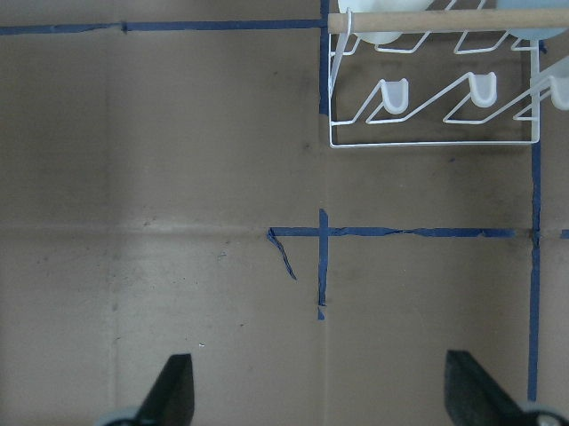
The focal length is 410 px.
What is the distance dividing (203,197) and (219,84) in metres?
0.131

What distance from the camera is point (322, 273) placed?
0.475m

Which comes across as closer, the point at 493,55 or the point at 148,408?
the point at 148,408

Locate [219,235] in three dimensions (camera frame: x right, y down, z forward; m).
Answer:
(-0.078, 0.026, 0.479)

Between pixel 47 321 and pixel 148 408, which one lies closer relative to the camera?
pixel 148 408

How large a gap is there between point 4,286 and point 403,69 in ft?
1.740

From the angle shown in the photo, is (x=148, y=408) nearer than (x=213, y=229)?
Yes

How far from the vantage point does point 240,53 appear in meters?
0.475

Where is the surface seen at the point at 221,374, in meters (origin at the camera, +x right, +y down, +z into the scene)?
(-0.075, 0.189, 0.482)

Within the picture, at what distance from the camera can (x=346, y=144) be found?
47.0cm

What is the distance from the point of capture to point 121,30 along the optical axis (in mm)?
481

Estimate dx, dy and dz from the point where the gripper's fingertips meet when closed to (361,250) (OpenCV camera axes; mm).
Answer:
(74, -14, 312)

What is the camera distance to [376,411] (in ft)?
1.557

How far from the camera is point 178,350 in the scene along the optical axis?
1.586ft

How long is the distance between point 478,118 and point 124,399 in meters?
0.523

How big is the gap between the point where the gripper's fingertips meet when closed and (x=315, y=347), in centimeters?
33.2

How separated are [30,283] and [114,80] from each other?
0.260 m

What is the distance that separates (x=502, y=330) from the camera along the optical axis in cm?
46.7

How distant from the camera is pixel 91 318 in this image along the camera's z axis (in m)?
0.487

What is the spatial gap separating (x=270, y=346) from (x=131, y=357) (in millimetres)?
165

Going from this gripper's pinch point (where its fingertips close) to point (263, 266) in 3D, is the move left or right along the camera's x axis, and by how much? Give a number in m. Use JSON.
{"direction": "left", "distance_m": 0.038}

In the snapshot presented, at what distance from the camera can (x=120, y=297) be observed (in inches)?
19.10

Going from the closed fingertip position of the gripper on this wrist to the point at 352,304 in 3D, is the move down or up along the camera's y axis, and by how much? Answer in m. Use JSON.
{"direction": "down", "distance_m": 0.048}

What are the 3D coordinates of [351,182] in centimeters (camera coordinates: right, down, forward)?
(7.4, -3.5, 47.1)

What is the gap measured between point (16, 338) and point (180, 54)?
0.390 m
